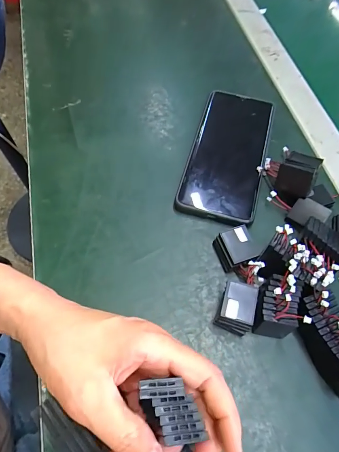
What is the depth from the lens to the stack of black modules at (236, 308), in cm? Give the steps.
Edges: (247, 284), (230, 332)
True span across the line of sight ≈ 4.0 cm
Apparent span = √((247 − 230)² + (332 − 284)²) = 51 px
Focal length ≈ 320 px
Distance = focal length × true span / apparent span = 320 × 4.0 / 51 = 25.1 cm
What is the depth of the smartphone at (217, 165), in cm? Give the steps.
Edges: (241, 96), (211, 218)
True span across the line of sight ≈ 13.2 cm
Apparent span = √((241 − 211)² + (218 − 96)²) = 126 px
Distance = focal length × true span / apparent span = 320 × 13.2 / 126 = 33.5 cm
